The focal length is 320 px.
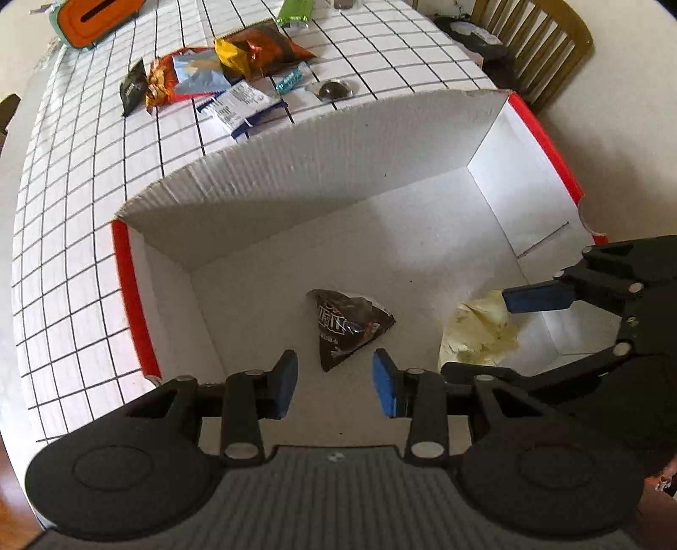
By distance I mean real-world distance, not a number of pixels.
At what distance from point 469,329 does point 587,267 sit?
0.299 feet

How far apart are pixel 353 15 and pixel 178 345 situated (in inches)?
19.13

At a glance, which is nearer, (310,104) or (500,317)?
(500,317)

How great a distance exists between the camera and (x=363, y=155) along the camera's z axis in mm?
209

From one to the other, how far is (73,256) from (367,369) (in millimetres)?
317

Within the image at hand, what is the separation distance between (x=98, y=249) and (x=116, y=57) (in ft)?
1.260

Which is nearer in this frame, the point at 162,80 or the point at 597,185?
the point at 162,80

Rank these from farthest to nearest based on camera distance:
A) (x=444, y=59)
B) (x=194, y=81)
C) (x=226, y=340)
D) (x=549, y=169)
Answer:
1. (x=444, y=59)
2. (x=194, y=81)
3. (x=226, y=340)
4. (x=549, y=169)

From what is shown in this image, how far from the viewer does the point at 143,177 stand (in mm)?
273

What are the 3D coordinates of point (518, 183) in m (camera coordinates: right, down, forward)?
(0.144, -0.078, 0.212)

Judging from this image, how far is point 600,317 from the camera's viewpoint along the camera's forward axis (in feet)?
0.552

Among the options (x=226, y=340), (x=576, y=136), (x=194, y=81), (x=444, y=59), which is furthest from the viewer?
(x=576, y=136)

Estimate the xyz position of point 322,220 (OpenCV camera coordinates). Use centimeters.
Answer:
(-1.1, -5.0, 25.8)

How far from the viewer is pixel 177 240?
0.198 metres

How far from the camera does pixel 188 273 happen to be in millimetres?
240

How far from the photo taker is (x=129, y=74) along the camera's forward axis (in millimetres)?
271

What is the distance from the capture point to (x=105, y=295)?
24.3cm

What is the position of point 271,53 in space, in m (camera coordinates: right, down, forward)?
(-0.070, -0.249, 0.277)

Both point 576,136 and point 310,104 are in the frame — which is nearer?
point 310,104

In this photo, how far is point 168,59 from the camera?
273mm

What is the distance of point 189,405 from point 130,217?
133 mm

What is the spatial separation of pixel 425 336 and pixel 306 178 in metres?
0.147

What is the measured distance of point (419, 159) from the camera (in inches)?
9.39
